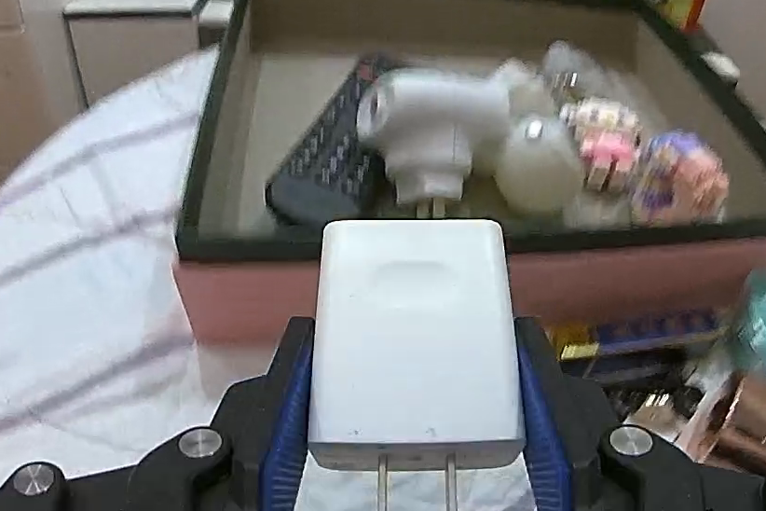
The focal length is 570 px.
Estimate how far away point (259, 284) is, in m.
0.188
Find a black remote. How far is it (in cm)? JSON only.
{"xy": [330, 155], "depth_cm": 26.6}
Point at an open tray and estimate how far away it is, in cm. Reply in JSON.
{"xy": [213, 131], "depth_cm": 23.4}
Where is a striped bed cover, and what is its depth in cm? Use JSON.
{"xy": [69, 318], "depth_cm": 20.3}
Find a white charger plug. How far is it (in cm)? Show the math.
Location: (414, 346)
Edge pixels: (312, 378), (519, 378)
Apparent span = 519 - 312 = 207 px
True span ≈ 3.8 cm
Depth = focal length * true span / apparent span = 570 * 3.8 / 207 = 10.5 cm
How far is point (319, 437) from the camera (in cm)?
9.2
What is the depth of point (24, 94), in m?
0.960
